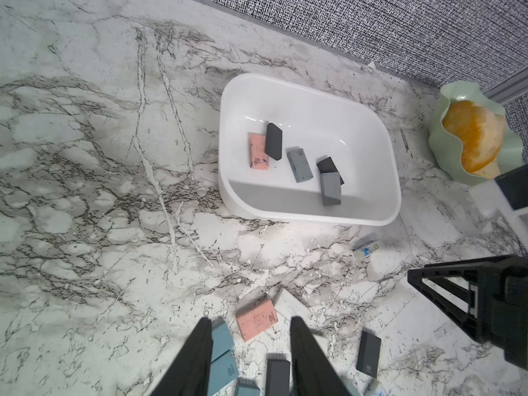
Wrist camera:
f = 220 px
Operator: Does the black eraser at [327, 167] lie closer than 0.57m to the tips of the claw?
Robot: yes
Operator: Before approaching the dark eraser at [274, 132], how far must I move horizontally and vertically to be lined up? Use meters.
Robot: right: 0.037m / up: 0.029m
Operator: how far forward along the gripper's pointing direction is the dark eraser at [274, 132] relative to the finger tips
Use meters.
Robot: around 0.248m
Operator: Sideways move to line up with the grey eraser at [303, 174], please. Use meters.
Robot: right: 0.077m
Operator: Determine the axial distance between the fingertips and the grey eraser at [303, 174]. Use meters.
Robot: around 0.228m
